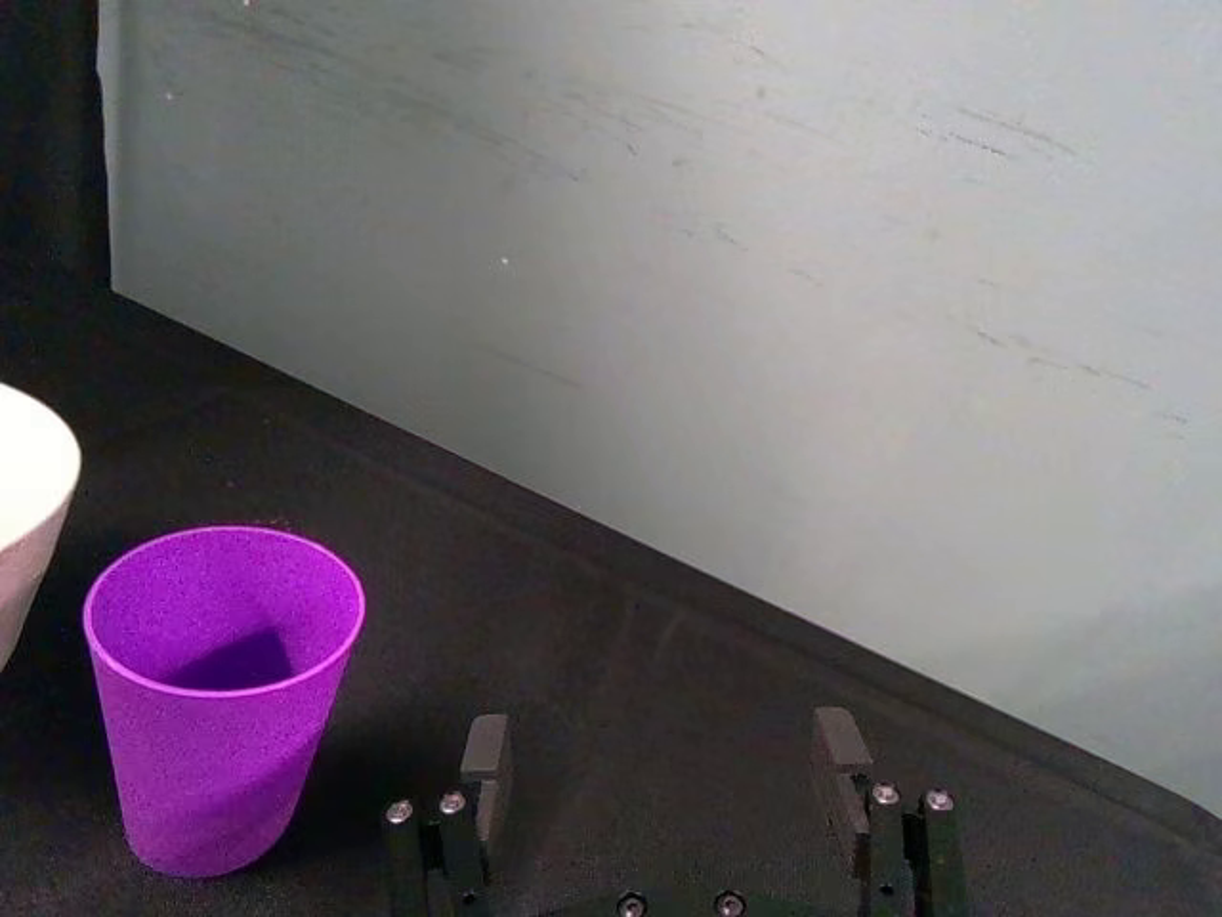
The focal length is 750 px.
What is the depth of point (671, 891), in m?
0.26
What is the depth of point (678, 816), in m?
0.28
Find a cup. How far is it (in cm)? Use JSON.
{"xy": [218, 698], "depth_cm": 16.4}
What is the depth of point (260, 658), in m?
0.23
